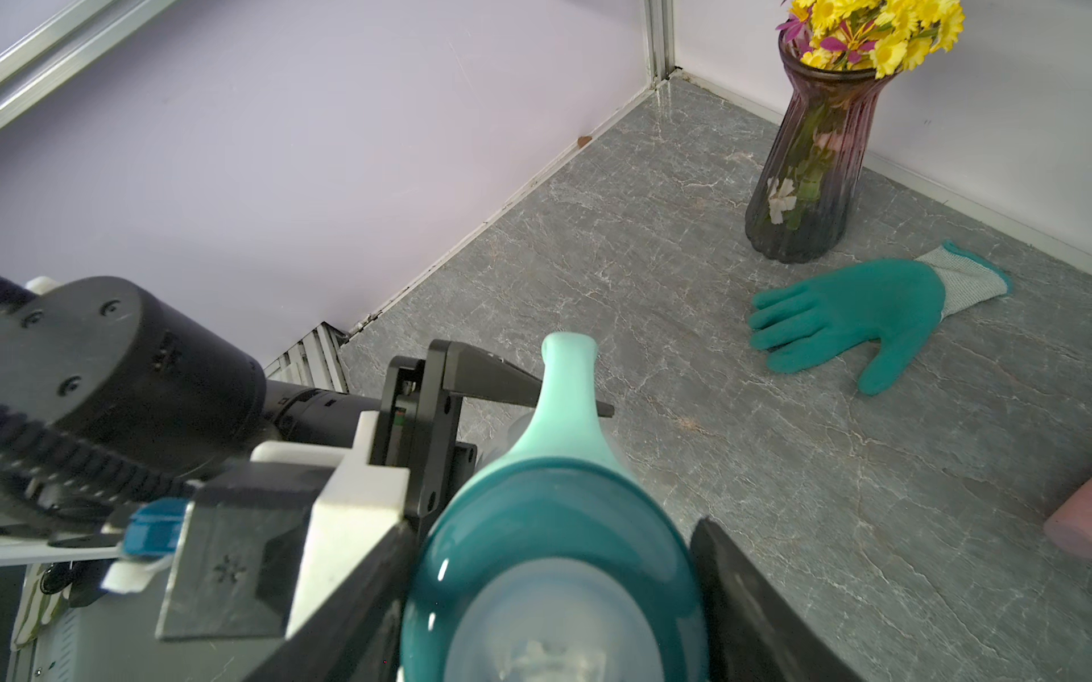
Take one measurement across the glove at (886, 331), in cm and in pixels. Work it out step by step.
Physical size: about 11.5 cm
Opposite edges: (866, 262), (899, 375)
Size in pixels = sqrt((899 - 866)^2 + (375 - 262)^2) = 118 px
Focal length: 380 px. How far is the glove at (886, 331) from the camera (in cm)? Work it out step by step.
Distance from the camera = focal length * physical size / size in pixels = 380 * 11.5 / 118 = 37.0 cm
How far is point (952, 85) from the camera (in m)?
0.376
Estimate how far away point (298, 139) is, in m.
0.462
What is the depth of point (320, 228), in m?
0.536
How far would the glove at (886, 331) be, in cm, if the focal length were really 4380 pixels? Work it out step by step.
Distance from the camera = focal length * physical size / size in pixels = 4380 * 11.5 / 118 = 426.9 cm
